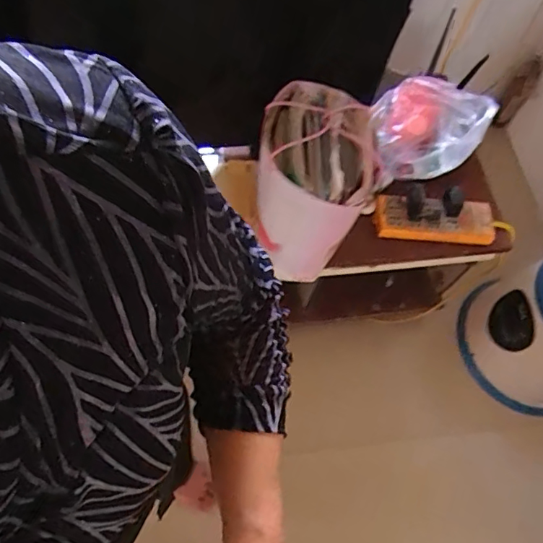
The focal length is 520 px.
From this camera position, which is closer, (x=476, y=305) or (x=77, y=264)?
(x=77, y=264)

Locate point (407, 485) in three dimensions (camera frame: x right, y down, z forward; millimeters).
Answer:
(364, 573, 1390)

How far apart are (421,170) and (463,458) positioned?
2.622 feet

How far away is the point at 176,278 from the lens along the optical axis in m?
0.254

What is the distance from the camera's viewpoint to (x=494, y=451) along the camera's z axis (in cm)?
141.5

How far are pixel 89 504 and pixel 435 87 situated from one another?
1.062 meters

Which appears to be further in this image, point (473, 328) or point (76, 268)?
point (473, 328)

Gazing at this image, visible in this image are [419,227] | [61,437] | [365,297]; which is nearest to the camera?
[61,437]

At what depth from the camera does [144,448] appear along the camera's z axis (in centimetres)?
30.3

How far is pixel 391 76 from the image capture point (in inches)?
52.96

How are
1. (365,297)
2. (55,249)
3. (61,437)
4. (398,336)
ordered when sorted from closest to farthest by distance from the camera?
(55,249), (61,437), (365,297), (398,336)

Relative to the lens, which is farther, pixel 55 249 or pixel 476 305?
pixel 476 305

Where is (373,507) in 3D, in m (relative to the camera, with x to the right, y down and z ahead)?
(0.273, 0.633, 1.390)

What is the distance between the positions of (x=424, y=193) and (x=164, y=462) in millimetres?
942

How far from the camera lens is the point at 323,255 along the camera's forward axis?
38.36 inches

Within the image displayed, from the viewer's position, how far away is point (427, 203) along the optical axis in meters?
1.124

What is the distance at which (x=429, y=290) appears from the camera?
1.495 m

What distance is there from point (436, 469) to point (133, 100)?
4.625 ft

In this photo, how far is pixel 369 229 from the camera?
3.696 feet

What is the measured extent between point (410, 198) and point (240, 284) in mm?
839

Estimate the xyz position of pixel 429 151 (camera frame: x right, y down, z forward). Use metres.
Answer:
(0.343, -0.260, 1.123)

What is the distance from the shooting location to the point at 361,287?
4.534 feet

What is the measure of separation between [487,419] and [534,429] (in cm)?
13.7
